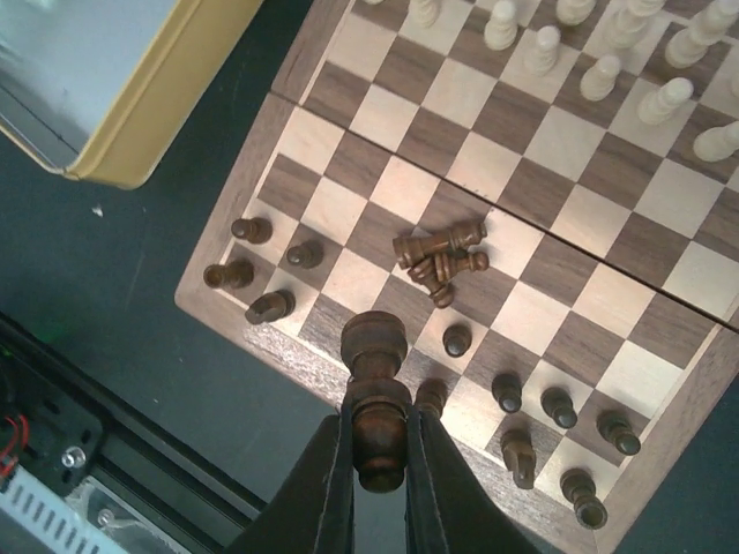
In this picture, how far from the camera is the point at (338, 398)?
Approx. 10.4 inches.

Let me know the depth of the point at (671, 425).
Approx. 8.9 inches.

the point at (255, 320) or the point at (262, 259) nearer to camera
The point at (255, 320).

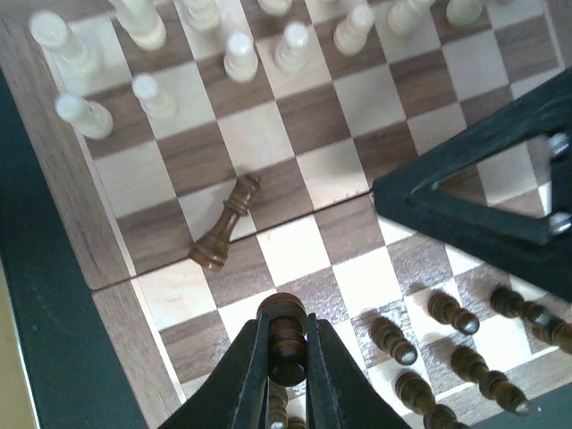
In this picture, how far from the camera is the point at (228, 365)?
Approx. 2.6 inches.

Let me know the depth of the point at (412, 189).
Approx. 5.0 inches.

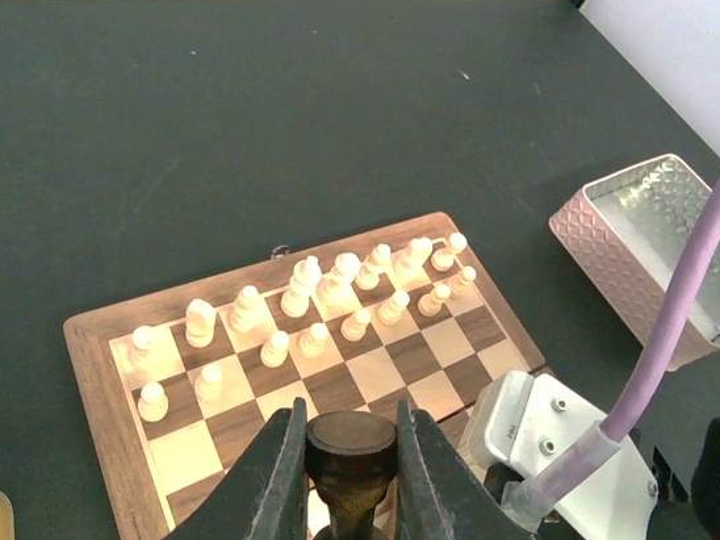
In this picture, how far from the camera is the point at (201, 143)?
Approx. 16.4 inches.

Let me know the depth of the point at (57, 339).
Approx. 12.0 inches.

